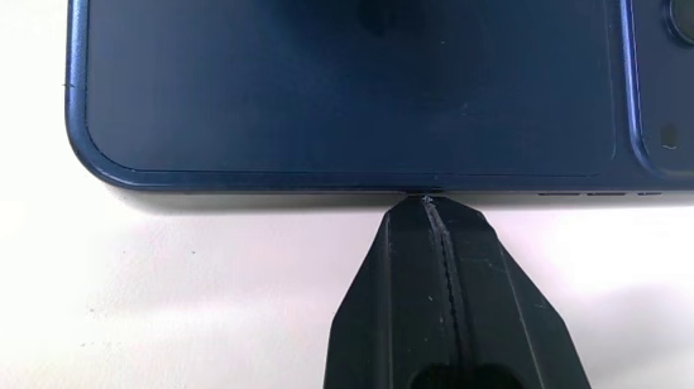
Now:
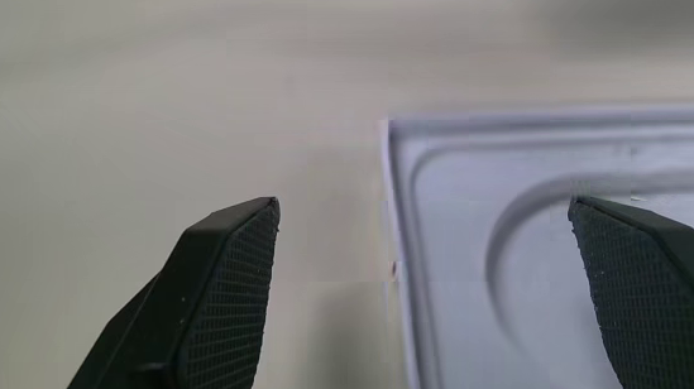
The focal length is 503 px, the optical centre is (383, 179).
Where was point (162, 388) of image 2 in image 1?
on the gripper
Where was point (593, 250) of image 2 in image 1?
on the gripper
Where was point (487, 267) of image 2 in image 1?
out of view
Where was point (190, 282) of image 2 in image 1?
on the gripper
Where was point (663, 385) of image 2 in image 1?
on the gripper
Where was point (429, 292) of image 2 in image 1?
out of view
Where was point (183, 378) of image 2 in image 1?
on the gripper
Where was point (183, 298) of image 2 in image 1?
on the gripper
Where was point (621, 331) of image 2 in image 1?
on the gripper
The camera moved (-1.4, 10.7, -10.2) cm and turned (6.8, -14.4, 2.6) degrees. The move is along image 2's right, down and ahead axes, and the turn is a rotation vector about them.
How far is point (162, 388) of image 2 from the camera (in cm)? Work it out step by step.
Same point in image 1: it moves with the camera, so can't triangulate
Estimated depth ≈ 5.7 cm
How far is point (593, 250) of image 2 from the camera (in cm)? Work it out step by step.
Same point in image 1: it moves with the camera, so can't triangulate
Estimated depth ≈ 9.3 cm
